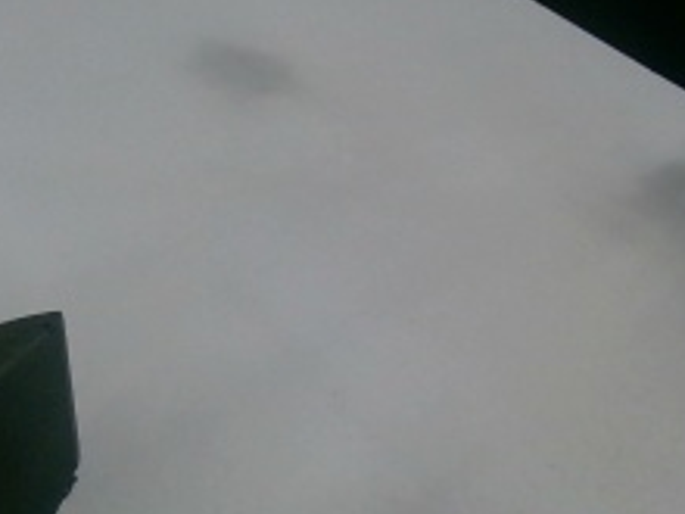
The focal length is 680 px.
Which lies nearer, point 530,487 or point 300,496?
point 300,496

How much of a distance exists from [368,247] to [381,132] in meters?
0.099

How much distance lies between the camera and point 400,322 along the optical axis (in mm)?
256

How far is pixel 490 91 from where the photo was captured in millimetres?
444

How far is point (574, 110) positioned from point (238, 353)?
0.341 m

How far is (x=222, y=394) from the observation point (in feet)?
0.677

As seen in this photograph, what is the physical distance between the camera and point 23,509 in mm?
72

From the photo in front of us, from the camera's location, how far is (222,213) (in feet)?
0.888

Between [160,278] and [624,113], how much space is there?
1.265ft

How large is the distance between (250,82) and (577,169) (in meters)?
0.195

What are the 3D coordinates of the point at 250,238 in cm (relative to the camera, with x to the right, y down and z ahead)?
(-3.6, -0.7, 26.4)

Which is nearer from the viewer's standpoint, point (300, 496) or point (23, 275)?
point (300, 496)

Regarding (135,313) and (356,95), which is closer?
(135,313)

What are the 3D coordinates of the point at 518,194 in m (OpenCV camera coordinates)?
(0.092, -0.032, 0.358)

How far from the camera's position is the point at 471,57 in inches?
18.86

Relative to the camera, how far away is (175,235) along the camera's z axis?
0.830 feet

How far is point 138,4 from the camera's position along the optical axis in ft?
1.253

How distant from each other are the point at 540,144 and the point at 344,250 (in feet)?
0.622

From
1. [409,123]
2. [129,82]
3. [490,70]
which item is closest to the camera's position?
[129,82]

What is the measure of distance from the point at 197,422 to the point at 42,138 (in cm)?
14.3

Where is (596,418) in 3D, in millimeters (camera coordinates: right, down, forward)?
(95, 61, 249)

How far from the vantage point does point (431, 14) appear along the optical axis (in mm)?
517

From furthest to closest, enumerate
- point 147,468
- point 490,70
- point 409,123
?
1. point 490,70
2. point 409,123
3. point 147,468
